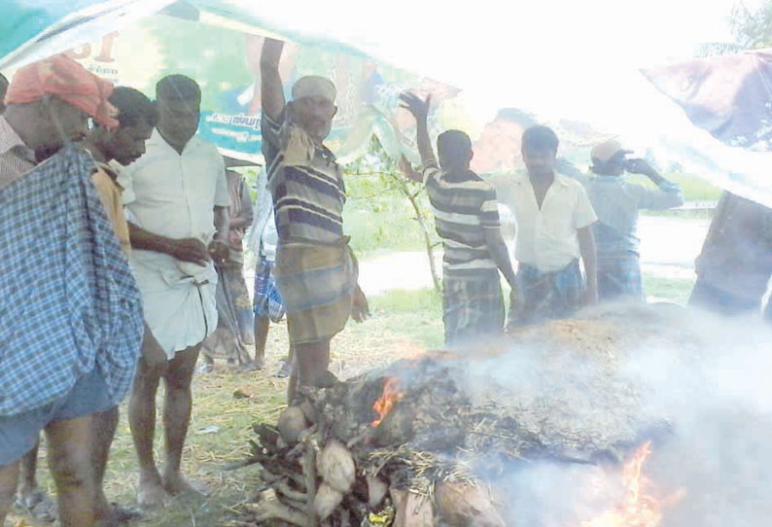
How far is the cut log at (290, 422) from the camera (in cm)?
342.2
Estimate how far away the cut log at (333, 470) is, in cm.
299.2
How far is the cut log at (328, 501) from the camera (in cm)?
298.8
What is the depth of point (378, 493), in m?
2.92
